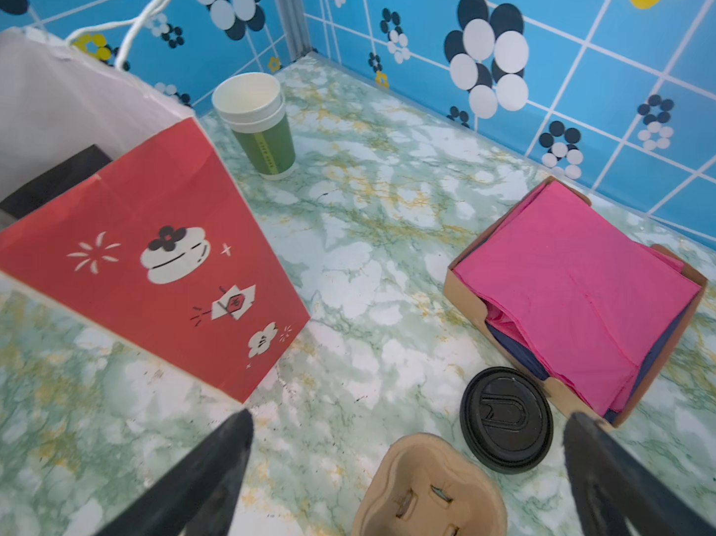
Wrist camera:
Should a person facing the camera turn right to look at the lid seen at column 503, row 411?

No

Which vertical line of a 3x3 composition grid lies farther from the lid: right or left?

Left

